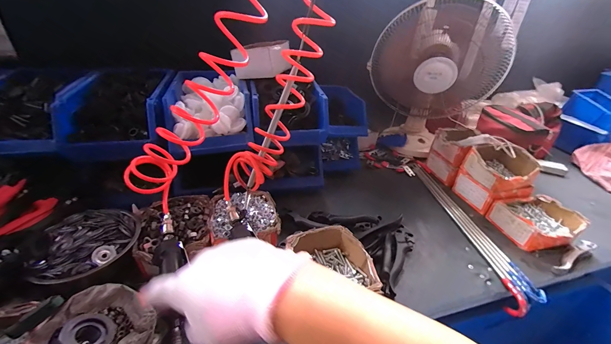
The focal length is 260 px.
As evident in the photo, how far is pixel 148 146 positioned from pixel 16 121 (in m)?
0.348

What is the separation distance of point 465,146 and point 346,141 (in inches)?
14.33

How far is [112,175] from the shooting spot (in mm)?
618

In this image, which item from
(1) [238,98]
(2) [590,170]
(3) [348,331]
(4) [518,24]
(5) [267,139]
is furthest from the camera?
(4) [518,24]

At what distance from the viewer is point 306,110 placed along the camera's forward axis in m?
0.700

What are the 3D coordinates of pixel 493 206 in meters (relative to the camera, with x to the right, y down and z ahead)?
(0.515, 0.095, 0.724)

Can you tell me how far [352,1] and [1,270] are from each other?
3.979ft

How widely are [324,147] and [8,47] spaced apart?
89.0 cm

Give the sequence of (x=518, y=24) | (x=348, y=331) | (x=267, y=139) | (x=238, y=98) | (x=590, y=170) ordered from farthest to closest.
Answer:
(x=518, y=24), (x=590, y=170), (x=238, y=98), (x=267, y=139), (x=348, y=331)

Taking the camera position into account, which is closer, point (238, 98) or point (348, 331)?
point (348, 331)

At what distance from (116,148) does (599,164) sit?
160.7 centimetres

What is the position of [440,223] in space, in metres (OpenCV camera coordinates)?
(0.365, 0.140, 0.716)

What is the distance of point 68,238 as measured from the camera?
1.587ft

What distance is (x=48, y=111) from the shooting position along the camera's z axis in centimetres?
58.9

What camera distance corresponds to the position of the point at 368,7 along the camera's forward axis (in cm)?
106.3

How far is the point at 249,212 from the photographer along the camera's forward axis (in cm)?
58.8

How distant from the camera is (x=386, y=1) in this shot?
3.479ft

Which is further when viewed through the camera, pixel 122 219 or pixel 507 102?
pixel 507 102

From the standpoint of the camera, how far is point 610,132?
3.504 ft

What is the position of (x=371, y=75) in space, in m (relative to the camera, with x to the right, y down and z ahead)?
(0.243, -0.356, 0.978)

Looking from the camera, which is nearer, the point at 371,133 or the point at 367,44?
the point at 371,133

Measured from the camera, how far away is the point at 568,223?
67.9cm

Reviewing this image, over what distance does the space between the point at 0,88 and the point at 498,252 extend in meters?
1.252
